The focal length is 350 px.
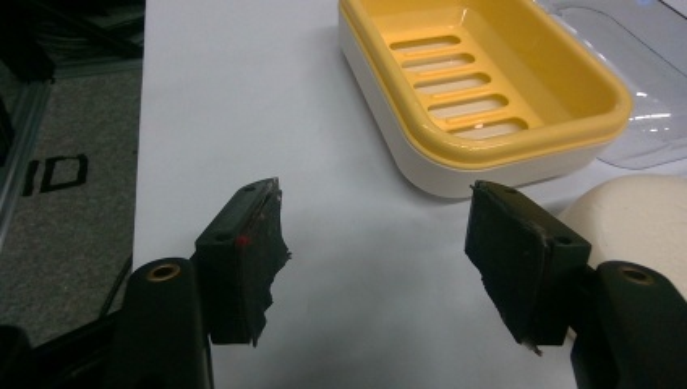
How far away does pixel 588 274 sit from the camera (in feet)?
0.225

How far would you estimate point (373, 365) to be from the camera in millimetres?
115

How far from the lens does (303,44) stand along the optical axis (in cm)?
21.2

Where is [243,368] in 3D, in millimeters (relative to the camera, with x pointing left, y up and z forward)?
(32, -56, 113)

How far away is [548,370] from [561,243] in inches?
2.84

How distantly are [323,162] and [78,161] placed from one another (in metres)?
1.087

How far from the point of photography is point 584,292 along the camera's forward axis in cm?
6.8

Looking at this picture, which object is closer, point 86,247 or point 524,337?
point 524,337

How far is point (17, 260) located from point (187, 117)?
94.8 cm

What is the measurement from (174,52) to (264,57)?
2.11 inches

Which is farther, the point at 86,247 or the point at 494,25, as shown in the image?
the point at 86,247

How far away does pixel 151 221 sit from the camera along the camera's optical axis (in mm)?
142

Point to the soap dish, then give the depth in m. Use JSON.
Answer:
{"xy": [477, 89], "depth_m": 0.177}

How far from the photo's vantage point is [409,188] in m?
0.155

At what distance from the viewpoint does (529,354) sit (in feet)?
0.386

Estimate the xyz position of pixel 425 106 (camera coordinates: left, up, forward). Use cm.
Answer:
(-3.9, 4.3, 17.0)

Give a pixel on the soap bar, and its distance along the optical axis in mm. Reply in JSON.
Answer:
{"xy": [640, 221], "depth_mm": 108}

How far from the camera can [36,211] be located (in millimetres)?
880

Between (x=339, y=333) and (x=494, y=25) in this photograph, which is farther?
(x=494, y=25)
